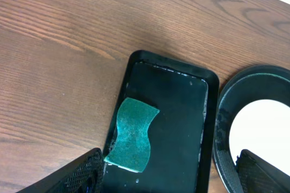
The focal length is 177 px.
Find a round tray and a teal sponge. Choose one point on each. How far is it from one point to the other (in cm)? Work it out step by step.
Round tray: pixel (235, 101), depth ≈ 40.2 cm
Teal sponge: pixel (132, 134), depth ≈ 30.2 cm
Difference in the image plane ≈ 21.9 cm
Depth difference = 40.2 - 30.2 = 10.0 cm
Total distance = sqrt(difference in the image plane^2 + depth difference^2) = sqrt(21.9^2 + 10.0^2) = 24.1 cm
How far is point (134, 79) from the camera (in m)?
0.354
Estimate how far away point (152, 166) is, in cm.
32.2
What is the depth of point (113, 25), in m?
0.378
